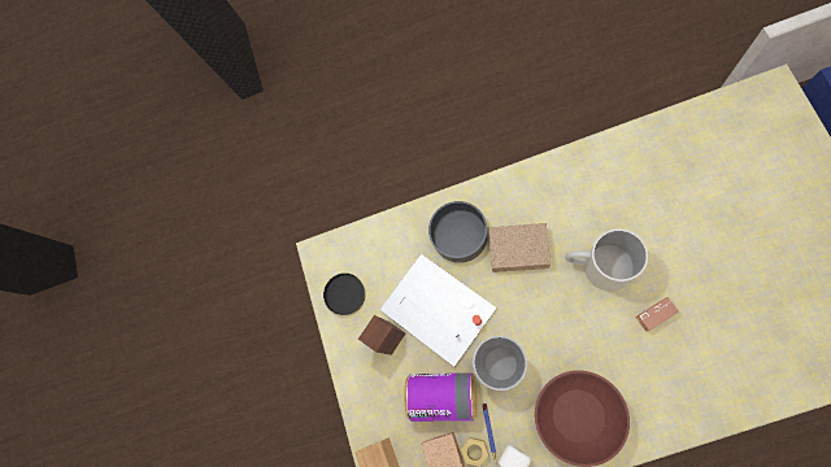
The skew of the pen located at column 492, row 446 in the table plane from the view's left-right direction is 80 deg.
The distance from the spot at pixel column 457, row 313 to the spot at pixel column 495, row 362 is 4.1 inches.
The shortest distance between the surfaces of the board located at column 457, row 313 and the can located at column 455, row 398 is 0.7 inches.
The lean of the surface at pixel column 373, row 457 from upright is 90 deg.
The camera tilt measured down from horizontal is 73 deg.
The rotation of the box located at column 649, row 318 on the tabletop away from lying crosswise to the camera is 31 deg.
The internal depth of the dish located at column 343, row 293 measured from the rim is 0.5 inches.
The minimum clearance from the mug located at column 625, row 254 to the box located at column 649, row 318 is 1.9 inches.
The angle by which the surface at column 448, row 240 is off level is 0 deg.
